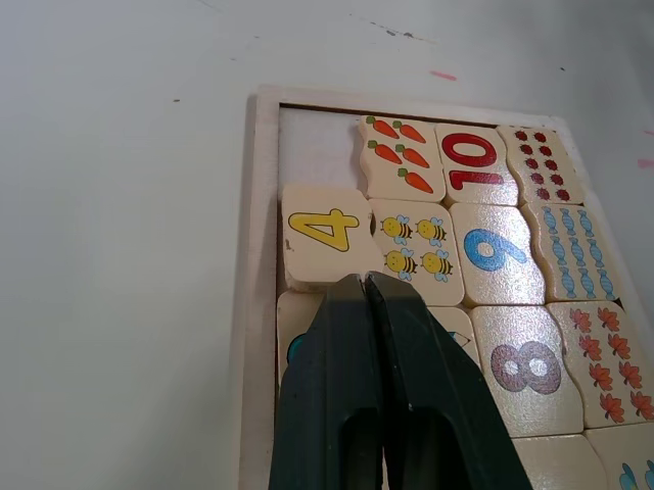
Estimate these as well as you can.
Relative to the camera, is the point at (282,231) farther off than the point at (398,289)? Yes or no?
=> yes
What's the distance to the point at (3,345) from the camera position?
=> 0.097 m
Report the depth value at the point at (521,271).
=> 0.127 m
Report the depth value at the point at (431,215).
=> 0.130 m
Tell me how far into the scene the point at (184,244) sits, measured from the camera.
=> 0.117 m
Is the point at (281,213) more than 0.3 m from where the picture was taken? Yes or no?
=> no
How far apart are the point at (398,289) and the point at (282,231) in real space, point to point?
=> 0.042 m
